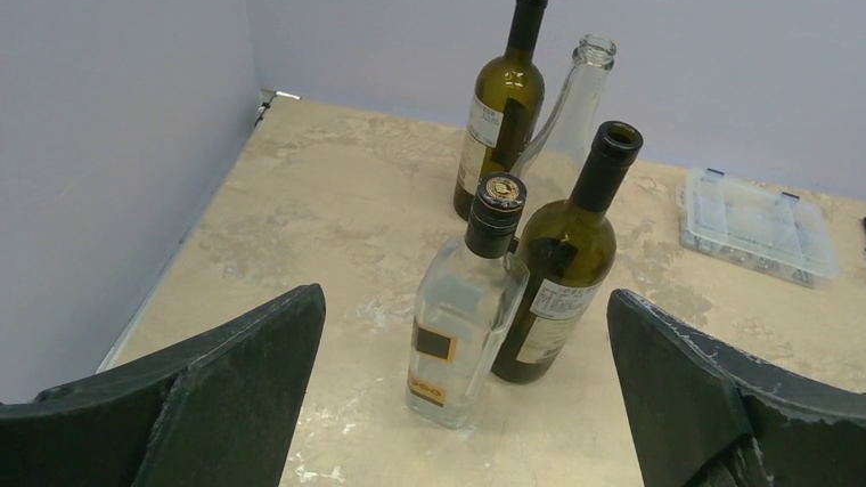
What's the sideways correction so the jaws line up with the wine bottle located at x=569, y=244? Use a full sentence.
Answer:
Measured sideways from the fingers, the position of the wine bottle located at x=569, y=244 is 6.5 cm to the right.
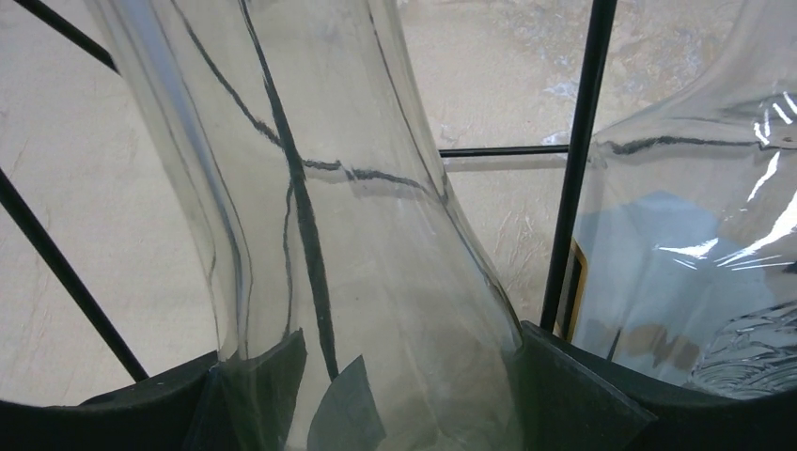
What's the sideways correction so the jaws line up with the bottle located at x=369, y=281? Use a full sentence.
Answer:
Measured sideways from the fingers, the position of the bottle located at x=369, y=281 is 1.9 cm to the left.
